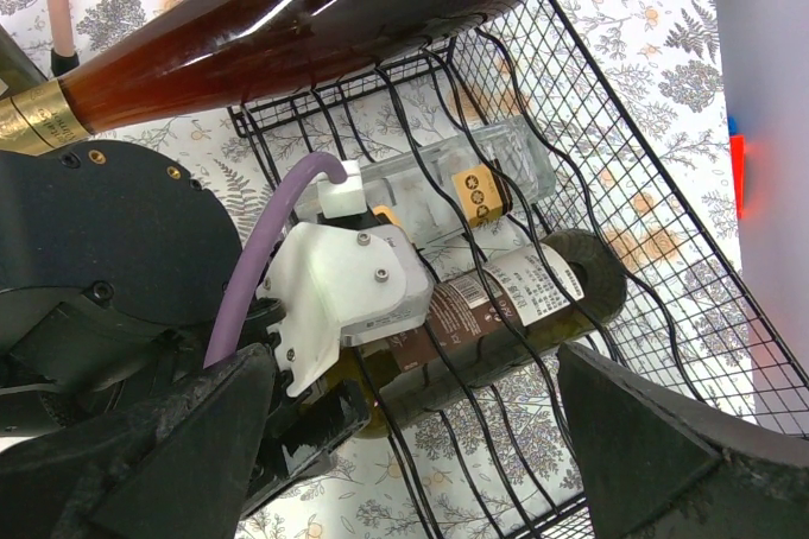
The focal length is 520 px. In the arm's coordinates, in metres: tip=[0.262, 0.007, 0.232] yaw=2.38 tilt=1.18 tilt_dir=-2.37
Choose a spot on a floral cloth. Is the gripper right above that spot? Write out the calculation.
Floral cloth: at (342, 525)
Where the gripper would land: (387, 411)
Offset right in the picture ≈ -0.029 m
Offset up in the picture ≈ -0.076 m
Picture right, in the arm's axes = (cos(yaw), sin(yaw)) = (cos(2.38), sin(2.38)) = (-0.724, 0.690)
Picture up, in the arm's axes = (-sin(yaw), cos(yaw)) = (-0.690, -0.724)
Move = offset right × picture right + offset up × picture up = -0.029 × (-0.724, 0.690) + (-0.076) × (-0.690, -0.724) = (0.073, 0.035) m
New position = tip + move = (0.262, 0.007) + (0.073, 0.035) = (0.335, 0.042) m
Distance to move = √(0.073² + 0.035²) = 0.081 m
Lined up (within 0.02 m)? 0.081 ≥ 0.02, so no
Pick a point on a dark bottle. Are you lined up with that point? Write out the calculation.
Dark bottle: at (409, 373)
Where the gripper would land: (387, 411)
Offset right in the picture ≈ 0.009 m
Offset up in the picture ≈ 0.015 m
Picture right, in the arm's axes = (cos(yaw), sin(yaw)) = (cos(2.38), sin(2.38)) = (-0.724, 0.690)
Picture up, in the arm's axes = (-sin(yaw), cos(yaw)) = (-0.690, -0.724)
Move = offset right × picture right + offset up × picture up = 0.009 × (-0.724, 0.690) + 0.015 × (-0.690, -0.724) = (-0.017, -0.005) m
New position = tip + move = (0.262, 0.007) + (-0.017, -0.005) = (0.245, 0.002) m
Distance to move = √((-0.017)² + (-0.005)²) = 0.018 m
Lined up (within 0.02 m)? 0.018 < 0.02, so yes
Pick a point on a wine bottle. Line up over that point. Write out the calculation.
Wine bottle: at (223, 52)
Where the gripper would land: (387, 411)
Offset right in the picture ≈ -0.092 m
Offset up in the picture ≈ 0.166 m
Picture right, in the arm's axes = (cos(yaw), sin(yaw)) = (cos(2.38), sin(2.38)) = (-0.724, 0.690)
Picture up, in the arm's axes = (-sin(yaw), cos(yaw)) = (-0.690, -0.724)
Move = offset right × picture right + offset up × picture up = -0.092 × (-0.724, 0.690) + 0.166 × (-0.690, -0.724) = (-0.048, -0.184) m
New position = tip + move = (0.262, 0.007) + (-0.048, -0.184) = (0.214, -0.177) m
Distance to move = √((-0.048)² + (-0.184)²) = 0.190 m
Lined up before moving (within 0.02 m)? 0.190 ≥ 0.02, so no
